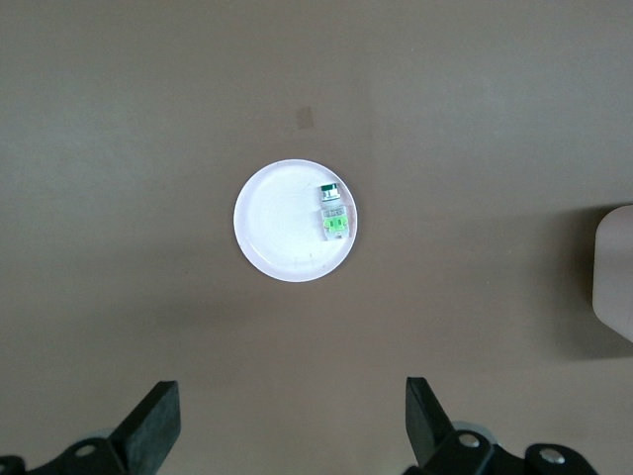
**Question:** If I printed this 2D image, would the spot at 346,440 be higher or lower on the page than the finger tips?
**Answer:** lower

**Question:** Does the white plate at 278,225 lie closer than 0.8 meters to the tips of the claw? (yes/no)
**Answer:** yes

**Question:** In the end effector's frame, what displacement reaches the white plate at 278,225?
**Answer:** left by 0.054 meters; up by 0.050 meters; forward by 0.432 meters

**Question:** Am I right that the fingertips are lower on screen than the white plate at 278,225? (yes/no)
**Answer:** yes

